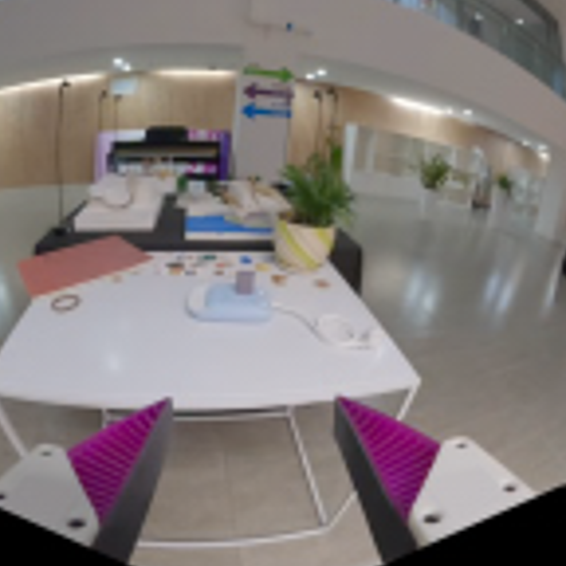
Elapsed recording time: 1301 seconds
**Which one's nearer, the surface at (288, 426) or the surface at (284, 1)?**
The surface at (288, 426).

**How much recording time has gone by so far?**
The elapsed recording time is 1301 seconds.

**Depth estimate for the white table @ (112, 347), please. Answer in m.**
0.58 metres.

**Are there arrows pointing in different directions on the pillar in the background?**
Yes, there are.

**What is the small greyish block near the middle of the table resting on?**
The small block is on top of a pale blue object.

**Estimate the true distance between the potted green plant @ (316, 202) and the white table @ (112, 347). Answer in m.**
0.61 metres.

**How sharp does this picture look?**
The picture is rather blurry and low in resolution, so fine details are hard to make out.

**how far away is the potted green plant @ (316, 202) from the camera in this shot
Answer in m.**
0.89 metres.

